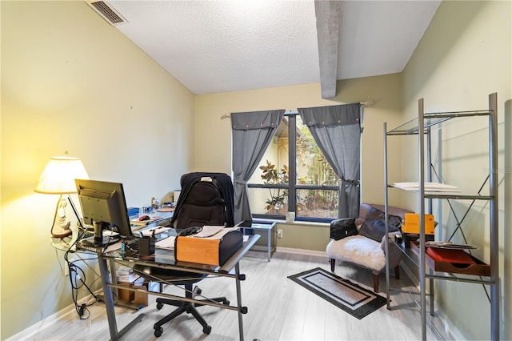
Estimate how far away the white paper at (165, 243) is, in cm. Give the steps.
Opposite edges: (155, 243), (174, 243)
Actual span ≈ 13.4 cm
Span in pixels = 174 - 155 = 19 px
Focal length ≈ 220 px
Distance = focal length * actual span / span in pixels = 220 * 13.4 / 19 = 155.2 cm
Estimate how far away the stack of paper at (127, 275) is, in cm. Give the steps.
Opposite edges: (116, 276), (139, 276)
Actual span ≈ 23.2 cm
Span in pixels = 139 - 116 = 23 px
Distance = focal length * actual span / span in pixels = 220 * 23.2 / 23 = 221.9 cm
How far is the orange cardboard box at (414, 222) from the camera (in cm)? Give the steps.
Opposite edges: (401, 224), (435, 226)
Actual span ≈ 26.2 cm
Span in pixels = sqrt((435 - 401)^2 + (226 - 224)^2) = 34 px
Distance = focal length * actual span / span in pixels = 220 * 26.2 / 34 = 169.5 cm
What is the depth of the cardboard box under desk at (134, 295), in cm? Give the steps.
Opposite edges: (118, 294), (148, 294)
Actual span ≈ 28.1 cm
Span in pixels = 148 - 118 = 30 px
Distance = focal length * actual span / span in pixels = 220 * 28.1 / 30 = 206.1 cm
